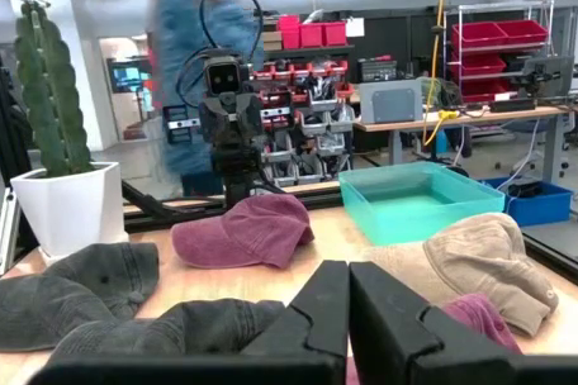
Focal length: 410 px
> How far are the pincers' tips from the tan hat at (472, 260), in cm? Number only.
35.2
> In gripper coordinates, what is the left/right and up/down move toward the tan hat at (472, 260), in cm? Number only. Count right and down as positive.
15.7, 14.9
